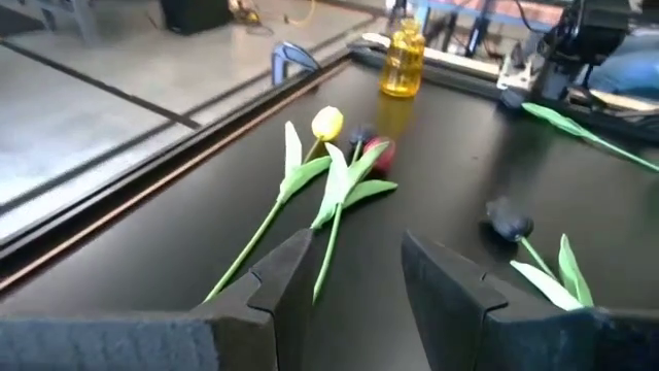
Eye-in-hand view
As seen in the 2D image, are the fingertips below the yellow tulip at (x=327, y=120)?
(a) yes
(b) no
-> (a) yes
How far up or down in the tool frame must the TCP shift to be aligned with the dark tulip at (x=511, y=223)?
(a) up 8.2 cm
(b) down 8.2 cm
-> (b) down 8.2 cm
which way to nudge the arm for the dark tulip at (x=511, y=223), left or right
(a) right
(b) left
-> (a) right
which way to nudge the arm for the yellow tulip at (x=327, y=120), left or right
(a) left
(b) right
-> (a) left
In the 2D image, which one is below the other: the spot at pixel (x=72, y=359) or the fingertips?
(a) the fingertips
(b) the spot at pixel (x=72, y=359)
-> (b) the spot at pixel (x=72, y=359)
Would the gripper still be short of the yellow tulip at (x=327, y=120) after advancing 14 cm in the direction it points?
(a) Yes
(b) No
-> (a) Yes
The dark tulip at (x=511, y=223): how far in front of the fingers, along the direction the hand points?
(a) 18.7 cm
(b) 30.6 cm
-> (a) 18.7 cm
